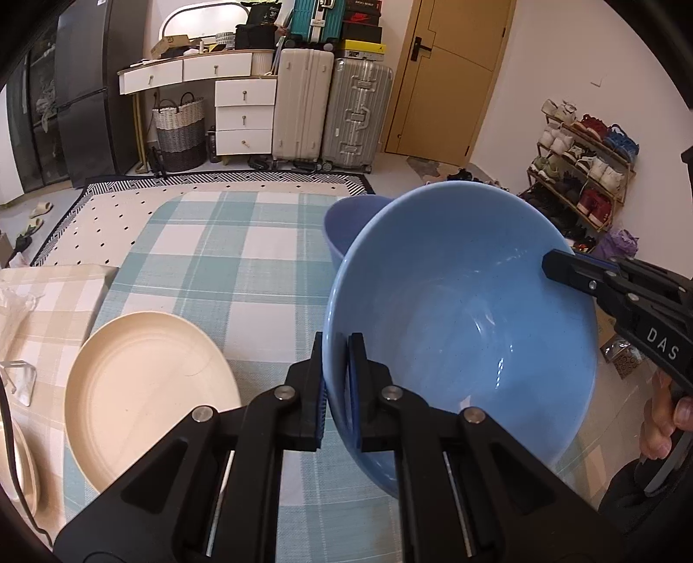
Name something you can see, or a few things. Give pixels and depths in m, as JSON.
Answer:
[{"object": "table", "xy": [243, 260], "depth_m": 0.418}, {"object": "cream plate", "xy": [147, 389], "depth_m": 0.228}]

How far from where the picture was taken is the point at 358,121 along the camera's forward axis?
5.545ft

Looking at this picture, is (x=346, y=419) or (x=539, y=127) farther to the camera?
(x=539, y=127)

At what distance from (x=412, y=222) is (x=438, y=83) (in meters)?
2.768

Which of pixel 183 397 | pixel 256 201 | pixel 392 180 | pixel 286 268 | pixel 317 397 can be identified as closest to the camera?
pixel 317 397

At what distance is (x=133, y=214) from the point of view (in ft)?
4.168

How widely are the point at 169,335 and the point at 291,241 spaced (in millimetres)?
270

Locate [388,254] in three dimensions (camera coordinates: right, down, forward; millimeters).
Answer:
(29, -10, 160)

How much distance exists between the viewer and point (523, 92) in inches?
68.33

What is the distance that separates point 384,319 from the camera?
6.75 inches

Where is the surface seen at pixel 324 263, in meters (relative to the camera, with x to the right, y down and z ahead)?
(-0.028, -0.012, 0.444)

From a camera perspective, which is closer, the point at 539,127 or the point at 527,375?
the point at 527,375

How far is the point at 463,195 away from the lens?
0.518ft

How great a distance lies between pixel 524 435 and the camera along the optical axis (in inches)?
5.06

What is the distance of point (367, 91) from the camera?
5.015 feet

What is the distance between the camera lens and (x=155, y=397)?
0.226 m

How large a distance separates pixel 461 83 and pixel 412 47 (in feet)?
2.180

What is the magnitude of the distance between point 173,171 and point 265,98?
35.90 inches
